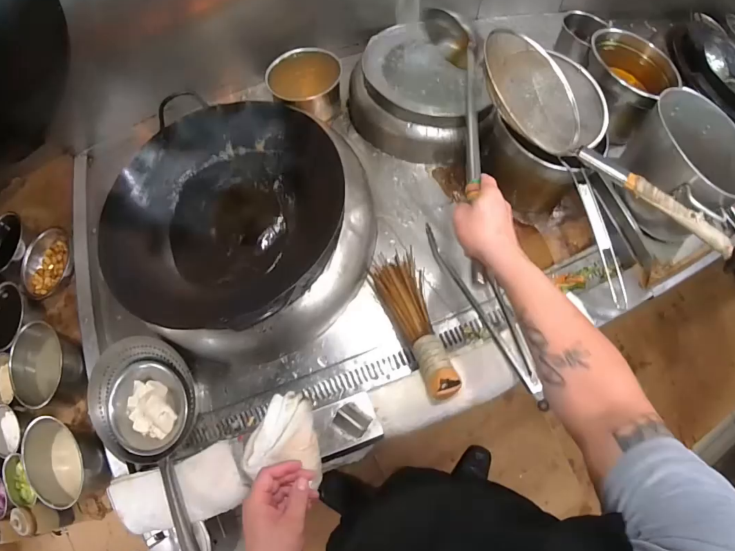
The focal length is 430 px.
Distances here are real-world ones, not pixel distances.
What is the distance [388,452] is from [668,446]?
3.900ft

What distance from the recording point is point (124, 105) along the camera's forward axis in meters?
0.870

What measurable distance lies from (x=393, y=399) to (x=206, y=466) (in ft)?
1.120

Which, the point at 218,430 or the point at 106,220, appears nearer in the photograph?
the point at 106,220

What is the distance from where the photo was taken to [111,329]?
2.535 feet

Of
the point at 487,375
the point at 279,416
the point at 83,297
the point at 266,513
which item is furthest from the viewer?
the point at 83,297

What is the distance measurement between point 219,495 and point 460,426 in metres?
0.884

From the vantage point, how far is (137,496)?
0.579 meters

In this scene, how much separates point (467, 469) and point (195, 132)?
125.4 cm

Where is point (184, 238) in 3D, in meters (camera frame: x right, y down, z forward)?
(-0.332, -0.067, 0.720)

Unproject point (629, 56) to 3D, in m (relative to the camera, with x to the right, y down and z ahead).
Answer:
(0.595, -0.511, 0.749)

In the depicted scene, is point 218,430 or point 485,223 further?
point 218,430

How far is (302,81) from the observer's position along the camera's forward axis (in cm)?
87.1

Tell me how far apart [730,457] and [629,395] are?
1625 mm

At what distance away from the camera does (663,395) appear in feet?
4.278

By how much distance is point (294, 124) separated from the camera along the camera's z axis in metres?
0.735

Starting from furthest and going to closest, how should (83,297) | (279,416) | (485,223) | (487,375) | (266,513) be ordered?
(83,297) → (487,375) → (279,416) → (485,223) → (266,513)

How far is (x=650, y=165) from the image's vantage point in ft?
2.194

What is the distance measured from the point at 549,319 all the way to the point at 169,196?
2.251 ft

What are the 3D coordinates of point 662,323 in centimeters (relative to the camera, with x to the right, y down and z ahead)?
(118.2, 19.4, 140.9)

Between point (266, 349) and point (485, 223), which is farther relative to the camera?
point (266, 349)

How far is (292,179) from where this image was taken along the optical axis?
72.6cm

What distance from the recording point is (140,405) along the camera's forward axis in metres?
0.681
